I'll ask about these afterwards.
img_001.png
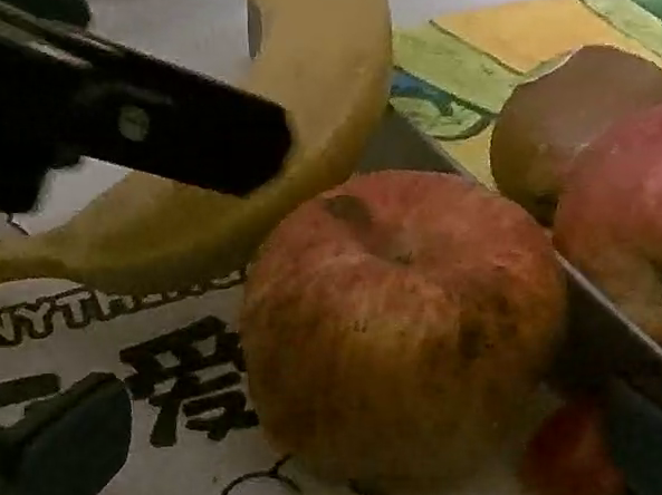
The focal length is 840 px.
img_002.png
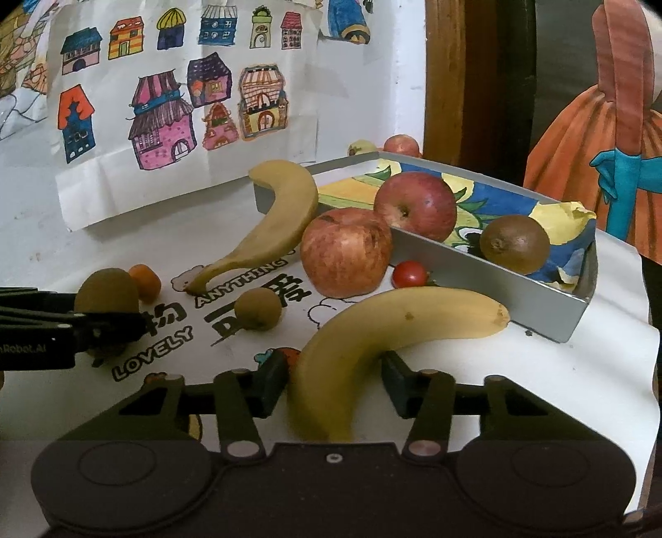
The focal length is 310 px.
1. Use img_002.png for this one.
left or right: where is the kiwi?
Right.
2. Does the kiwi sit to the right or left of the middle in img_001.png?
Right.
